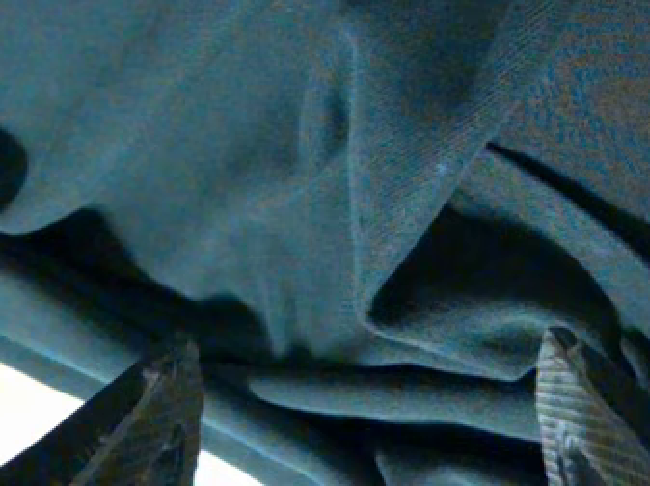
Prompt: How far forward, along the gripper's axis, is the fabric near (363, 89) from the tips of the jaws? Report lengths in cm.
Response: ~6.3cm

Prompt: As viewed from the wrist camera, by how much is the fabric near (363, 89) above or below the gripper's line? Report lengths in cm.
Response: 2.5cm up

